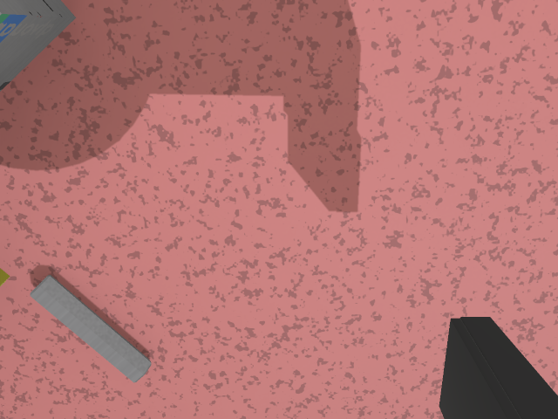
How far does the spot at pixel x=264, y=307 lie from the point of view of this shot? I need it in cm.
14.9 cm
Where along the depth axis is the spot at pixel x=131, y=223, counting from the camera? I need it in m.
0.142 m
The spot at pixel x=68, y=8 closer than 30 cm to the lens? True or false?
True
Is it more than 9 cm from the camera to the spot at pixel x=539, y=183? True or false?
True
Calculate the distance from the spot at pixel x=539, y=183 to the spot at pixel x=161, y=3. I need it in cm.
10.4 cm
